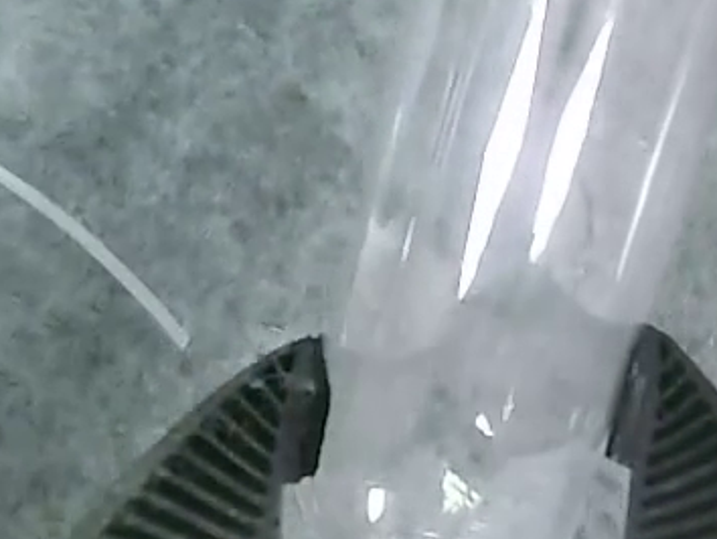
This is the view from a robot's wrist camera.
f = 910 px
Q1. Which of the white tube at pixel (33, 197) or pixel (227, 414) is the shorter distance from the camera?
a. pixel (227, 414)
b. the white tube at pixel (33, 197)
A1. a

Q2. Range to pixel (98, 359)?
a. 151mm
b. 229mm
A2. b

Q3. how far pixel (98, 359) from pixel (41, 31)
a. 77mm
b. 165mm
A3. a

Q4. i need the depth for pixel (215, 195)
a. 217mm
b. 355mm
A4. a

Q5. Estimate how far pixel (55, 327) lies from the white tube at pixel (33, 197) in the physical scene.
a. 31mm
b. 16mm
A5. a

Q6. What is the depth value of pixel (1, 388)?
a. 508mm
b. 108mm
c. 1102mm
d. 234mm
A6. d

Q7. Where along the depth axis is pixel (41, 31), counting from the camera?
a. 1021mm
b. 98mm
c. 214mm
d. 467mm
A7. c

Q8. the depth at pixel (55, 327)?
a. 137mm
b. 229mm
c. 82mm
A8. b

